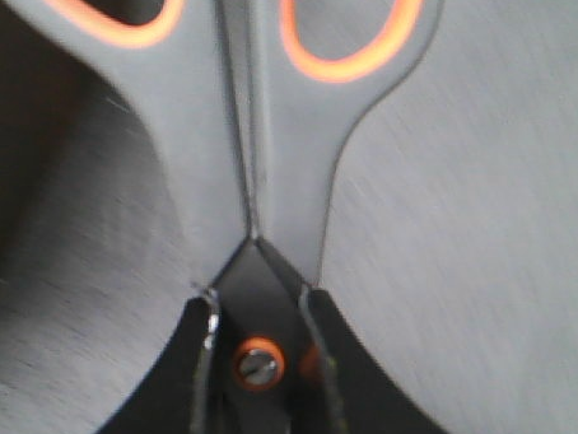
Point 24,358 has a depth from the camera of 0.339 m.
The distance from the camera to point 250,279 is 0.103 m.
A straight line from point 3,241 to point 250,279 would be 0.279 m long.
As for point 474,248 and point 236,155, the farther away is point 474,248.
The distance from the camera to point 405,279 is 0.413 m.
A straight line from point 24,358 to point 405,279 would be 0.234 m long.
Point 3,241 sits 0.337 m from the camera.
